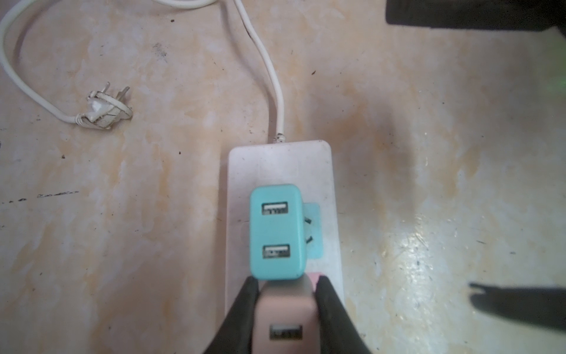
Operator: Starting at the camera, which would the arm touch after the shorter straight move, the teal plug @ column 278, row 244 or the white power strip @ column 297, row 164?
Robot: the teal plug
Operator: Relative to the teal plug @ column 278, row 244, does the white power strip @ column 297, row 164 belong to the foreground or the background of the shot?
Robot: the background
